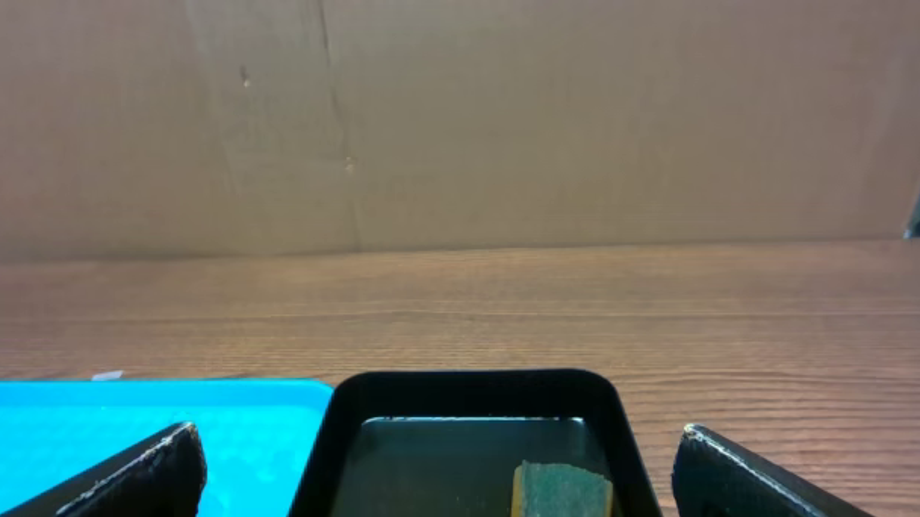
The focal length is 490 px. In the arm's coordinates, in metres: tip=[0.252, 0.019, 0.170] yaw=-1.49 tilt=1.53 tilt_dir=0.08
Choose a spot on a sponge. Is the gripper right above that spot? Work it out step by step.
Sponge: pixel (563, 507)
Going straight down, the gripper lands: below the picture
Error right in the picture: about 0.055 m
Error up in the picture: about 0.102 m
Picture right, in the arm's axes = (cos(yaw), sin(yaw)) = (cos(-1.49), sin(-1.49)) = (0.081, -0.997)
Picture up, in the arm's axes = (-sin(yaw), cos(yaw)) = (0.997, 0.081)
Move = error right * picture right + error up * picture up = 0.055 * (0.081, -0.997) + 0.102 * (0.997, 0.081) = (0.106, -0.047) m
Goal = tip + move = (0.252, 0.019) + (0.106, -0.047) = (0.358, -0.028) m
Distance to move = sqrt(0.106^2 + (-0.047)^2) = 0.116 m
Lined up (within 0.02 m)? 0.116 >= 0.02, so no
